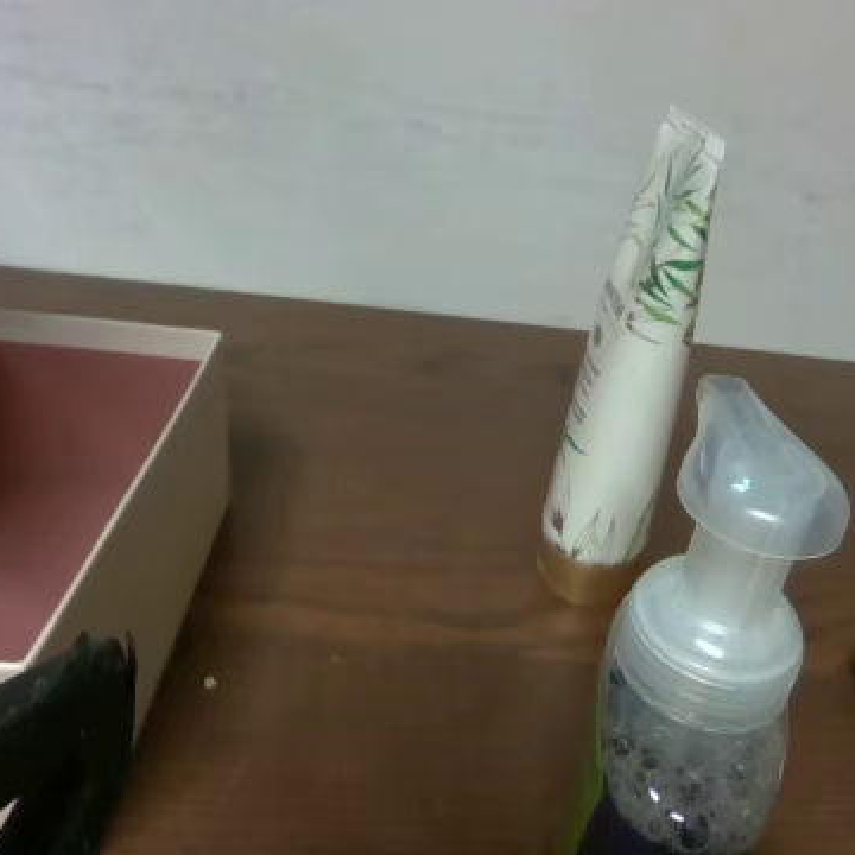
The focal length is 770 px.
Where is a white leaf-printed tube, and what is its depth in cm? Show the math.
Position in the image: (621, 419)
Opposite edges: (575, 603), (693, 120)
Span in the image = sqrt((693 - 575)^2 + (603 - 120)^2) = 497 px
True span: about 20.7 cm
Depth = focal length * true span / span in the image = 770 * 20.7 / 497 = 32.1 cm
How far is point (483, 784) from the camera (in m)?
0.27
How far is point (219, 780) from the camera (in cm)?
25.7
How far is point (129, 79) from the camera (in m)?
0.51
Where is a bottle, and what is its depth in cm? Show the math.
Position in the image: (704, 642)
Opposite edges: (620, 607), (801, 655)
Span in the image = sqrt((801 - 620)^2 + (655 - 607)^2) = 187 px
True span: about 4.2 cm
Depth = focal length * true span / span in the image = 770 * 4.2 / 187 = 17.3 cm
